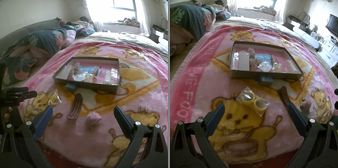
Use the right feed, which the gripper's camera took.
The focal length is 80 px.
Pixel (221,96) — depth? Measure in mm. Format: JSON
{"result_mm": 210}

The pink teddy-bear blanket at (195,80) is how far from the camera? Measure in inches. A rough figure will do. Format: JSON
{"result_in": 9}

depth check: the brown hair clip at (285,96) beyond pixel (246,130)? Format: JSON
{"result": true}

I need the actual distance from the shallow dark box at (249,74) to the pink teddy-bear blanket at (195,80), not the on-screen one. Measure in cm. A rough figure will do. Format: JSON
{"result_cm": 19}

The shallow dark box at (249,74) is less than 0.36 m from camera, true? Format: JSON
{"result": true}

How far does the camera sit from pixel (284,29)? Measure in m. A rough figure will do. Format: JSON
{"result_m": 1.11}

